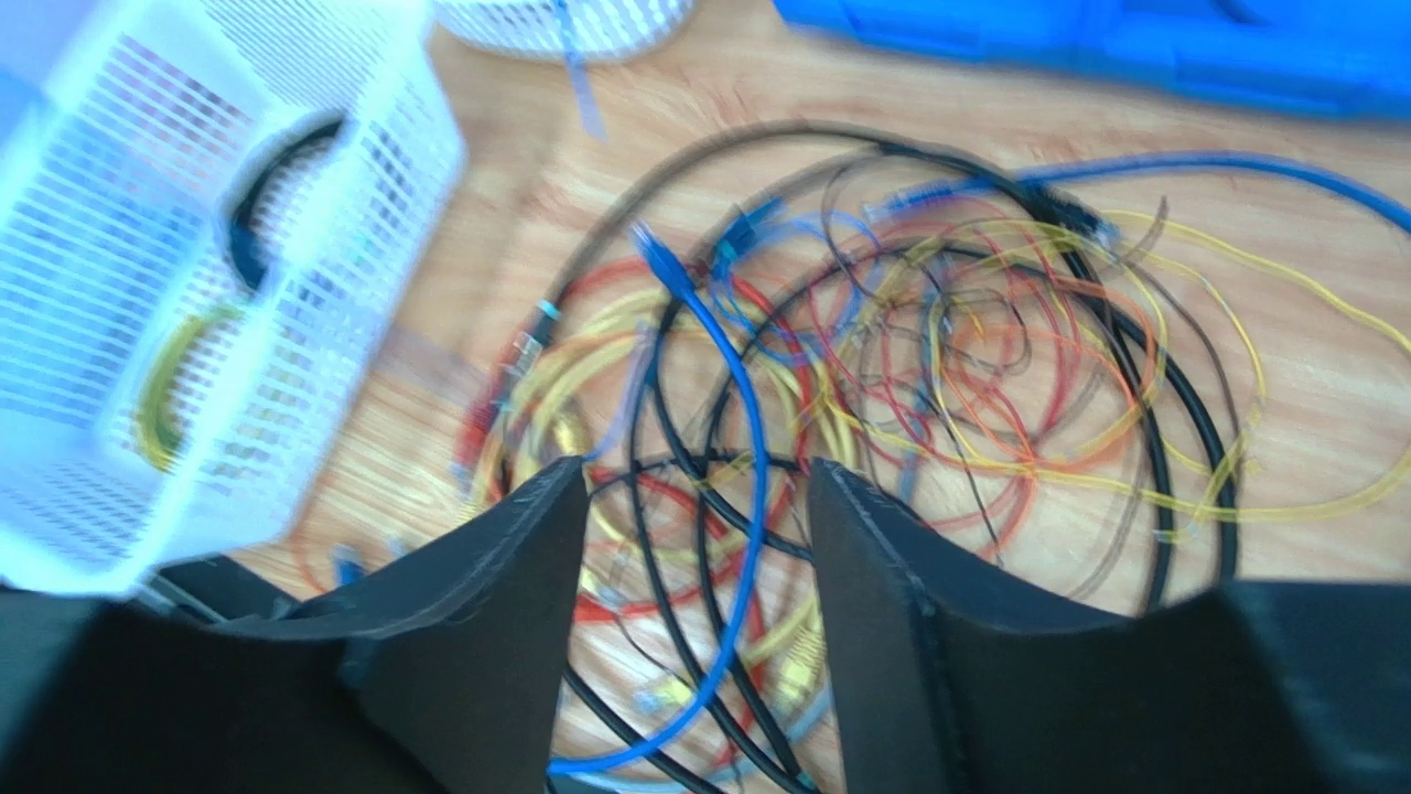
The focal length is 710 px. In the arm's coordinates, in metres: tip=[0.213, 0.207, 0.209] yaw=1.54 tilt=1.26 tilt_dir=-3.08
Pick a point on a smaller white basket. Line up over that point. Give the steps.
Smaller white basket: at (531, 40)
Going straight down, the gripper lands at: (821, 575)
Offset right in the image ≈ -0.152 m
Offset up in the image ≈ 0.325 m
Image right, in the arm's axes = (cos(yaw), sin(yaw)) = (cos(1.54), sin(1.54)) = (0.031, 1.000)
Image up, in the arm's axes = (-sin(yaw), cos(yaw)) = (-1.000, 0.031)
Move = offset right · image right + offset up · image up = -0.152 · (0.031, 1.000) + 0.325 · (-1.000, 0.031) = (-0.330, -0.142) m
New position = tip + move = (0.213, 0.207) + (-0.330, -0.142) = (-0.117, 0.065) m
Distance to move = √((-0.330)² + (-0.142)²) = 0.359 m
Already lined up (within 0.02 m)? 0.359 ≥ 0.02, so no
